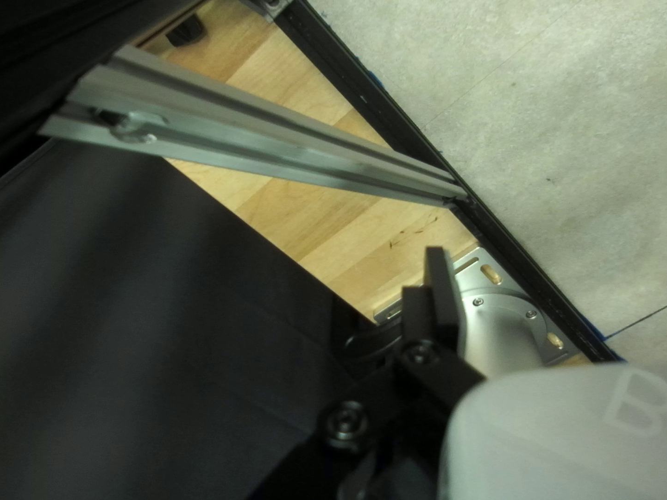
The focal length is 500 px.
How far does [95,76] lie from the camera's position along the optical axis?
124 mm

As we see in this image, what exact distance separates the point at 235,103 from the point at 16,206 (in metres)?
0.321

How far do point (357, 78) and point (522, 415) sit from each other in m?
0.294

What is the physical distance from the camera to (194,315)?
0.466 meters

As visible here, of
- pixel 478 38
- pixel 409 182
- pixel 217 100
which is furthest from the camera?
pixel 478 38

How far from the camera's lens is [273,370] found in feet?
1.750

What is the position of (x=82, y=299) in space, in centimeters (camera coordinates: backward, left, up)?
(-40.5, 19.4, -3.9)

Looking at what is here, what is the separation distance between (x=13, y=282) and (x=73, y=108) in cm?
30.7

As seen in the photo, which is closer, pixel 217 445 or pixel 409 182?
pixel 409 182

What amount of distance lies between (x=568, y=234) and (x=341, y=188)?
0.265 metres

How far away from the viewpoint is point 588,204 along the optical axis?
395 mm

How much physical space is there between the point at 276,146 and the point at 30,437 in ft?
0.960

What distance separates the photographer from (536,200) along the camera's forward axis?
1.294 feet

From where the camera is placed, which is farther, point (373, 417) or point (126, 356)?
point (126, 356)

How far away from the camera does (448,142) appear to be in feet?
1.206

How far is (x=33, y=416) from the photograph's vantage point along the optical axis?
1.148 ft

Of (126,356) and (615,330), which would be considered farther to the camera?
(615,330)

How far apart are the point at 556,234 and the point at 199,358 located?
0.336 meters

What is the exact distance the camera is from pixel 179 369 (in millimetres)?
445

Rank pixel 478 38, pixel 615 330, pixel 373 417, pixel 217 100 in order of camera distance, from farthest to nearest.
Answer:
pixel 615 330 > pixel 478 38 > pixel 217 100 > pixel 373 417

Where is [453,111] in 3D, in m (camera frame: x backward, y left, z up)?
(-0.352, -0.087, 0.100)

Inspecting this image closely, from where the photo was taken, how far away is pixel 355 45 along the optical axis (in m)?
0.328

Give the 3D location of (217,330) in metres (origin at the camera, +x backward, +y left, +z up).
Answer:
(-0.481, 0.108, -0.077)
